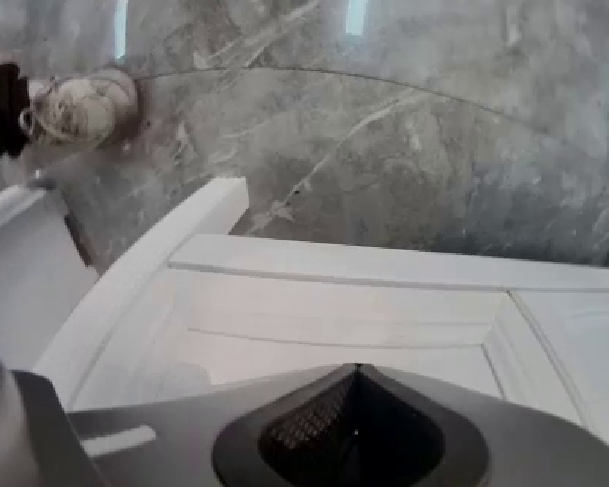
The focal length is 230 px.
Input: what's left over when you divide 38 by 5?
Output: 3
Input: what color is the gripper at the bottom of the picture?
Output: dark gray and black
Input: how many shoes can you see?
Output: there's one shoe in view.
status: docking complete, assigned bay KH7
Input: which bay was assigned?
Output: bay KH7
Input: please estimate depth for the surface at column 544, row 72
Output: About 0.174 m
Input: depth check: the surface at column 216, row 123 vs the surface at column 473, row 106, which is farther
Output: The surface at column 216, row 123
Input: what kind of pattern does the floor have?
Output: it's gray with pale, marble-like veins running through it.
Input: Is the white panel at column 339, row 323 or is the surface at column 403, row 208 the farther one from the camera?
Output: The surface at column 403, row 208
